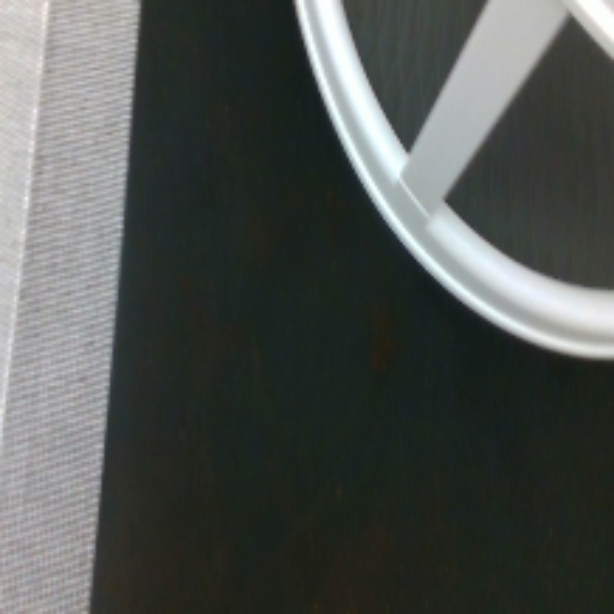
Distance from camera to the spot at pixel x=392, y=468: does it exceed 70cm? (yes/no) No.
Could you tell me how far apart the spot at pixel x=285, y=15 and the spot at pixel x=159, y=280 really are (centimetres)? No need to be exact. 11cm.
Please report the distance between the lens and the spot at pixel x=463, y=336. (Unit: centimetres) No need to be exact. 34cm.
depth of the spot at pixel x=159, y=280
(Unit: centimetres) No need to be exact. 32cm.
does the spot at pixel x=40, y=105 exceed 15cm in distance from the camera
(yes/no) Yes.
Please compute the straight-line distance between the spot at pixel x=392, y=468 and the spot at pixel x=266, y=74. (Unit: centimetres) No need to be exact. 14cm.
